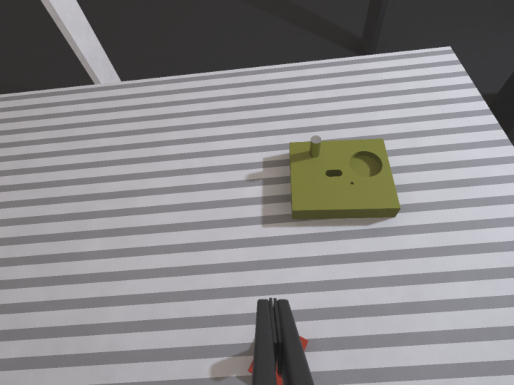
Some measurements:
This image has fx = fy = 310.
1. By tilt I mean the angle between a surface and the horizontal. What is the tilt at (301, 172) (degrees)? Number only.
0
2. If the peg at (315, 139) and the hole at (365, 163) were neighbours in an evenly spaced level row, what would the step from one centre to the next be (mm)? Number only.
82
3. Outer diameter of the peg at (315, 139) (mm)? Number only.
17
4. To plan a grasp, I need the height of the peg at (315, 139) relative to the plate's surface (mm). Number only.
35
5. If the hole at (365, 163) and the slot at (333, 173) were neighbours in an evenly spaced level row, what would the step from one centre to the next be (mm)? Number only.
54
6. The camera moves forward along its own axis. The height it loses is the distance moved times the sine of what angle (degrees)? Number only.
58
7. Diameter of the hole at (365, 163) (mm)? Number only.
51
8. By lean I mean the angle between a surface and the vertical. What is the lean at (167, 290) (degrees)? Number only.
90
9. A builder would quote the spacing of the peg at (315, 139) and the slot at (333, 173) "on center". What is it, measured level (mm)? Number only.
49
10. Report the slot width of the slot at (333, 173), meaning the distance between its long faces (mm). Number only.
13
